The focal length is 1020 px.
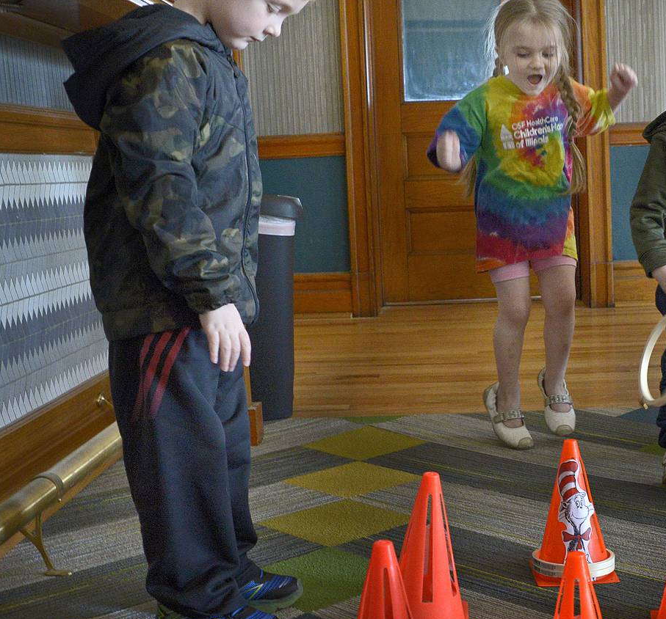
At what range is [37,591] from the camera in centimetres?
166

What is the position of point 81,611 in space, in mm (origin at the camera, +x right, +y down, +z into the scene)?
(-388, 465, 1568)

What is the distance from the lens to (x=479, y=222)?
8.53 feet

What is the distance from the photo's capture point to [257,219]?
1539 millimetres

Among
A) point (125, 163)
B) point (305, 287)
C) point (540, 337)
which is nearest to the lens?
point (125, 163)

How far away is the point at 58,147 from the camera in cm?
230

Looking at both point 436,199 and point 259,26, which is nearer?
point 259,26

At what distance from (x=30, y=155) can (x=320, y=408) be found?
120 centimetres

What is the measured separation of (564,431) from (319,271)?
8.39ft

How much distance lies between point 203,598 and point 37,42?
4.44 ft

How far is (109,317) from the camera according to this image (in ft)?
4.63

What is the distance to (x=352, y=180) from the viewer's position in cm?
492

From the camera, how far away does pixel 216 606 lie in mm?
1415

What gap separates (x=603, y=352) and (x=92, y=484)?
6.80 ft

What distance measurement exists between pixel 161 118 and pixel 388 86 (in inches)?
153

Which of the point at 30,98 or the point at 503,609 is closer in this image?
the point at 503,609

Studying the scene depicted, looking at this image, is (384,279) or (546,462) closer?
(546,462)

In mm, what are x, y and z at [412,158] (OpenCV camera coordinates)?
(397, -754, 5133)

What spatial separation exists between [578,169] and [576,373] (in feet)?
3.16

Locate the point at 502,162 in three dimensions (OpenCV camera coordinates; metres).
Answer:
(0.42, -0.36, 2.53)

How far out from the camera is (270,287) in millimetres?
2793

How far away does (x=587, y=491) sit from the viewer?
1.63m

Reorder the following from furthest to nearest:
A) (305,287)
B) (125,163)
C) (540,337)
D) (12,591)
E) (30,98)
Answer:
(305,287)
(540,337)
(30,98)
(12,591)
(125,163)
